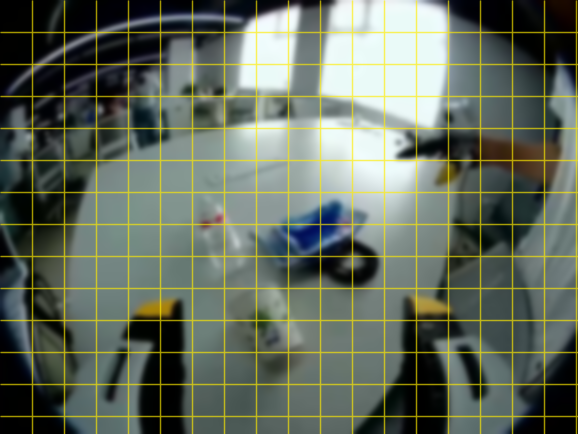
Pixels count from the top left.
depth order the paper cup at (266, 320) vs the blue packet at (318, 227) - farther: The blue packet
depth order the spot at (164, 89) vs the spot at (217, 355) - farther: The spot at (164, 89)
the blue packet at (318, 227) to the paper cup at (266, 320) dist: 185 millimeters
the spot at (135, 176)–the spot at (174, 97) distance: 3977 millimeters
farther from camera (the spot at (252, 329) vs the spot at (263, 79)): The spot at (263, 79)
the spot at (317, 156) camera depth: 734 millimeters
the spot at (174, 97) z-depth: 3075 millimeters
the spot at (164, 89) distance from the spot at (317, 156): 5872 millimeters
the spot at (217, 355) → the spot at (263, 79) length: 4193 millimeters
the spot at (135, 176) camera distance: 516 millimeters
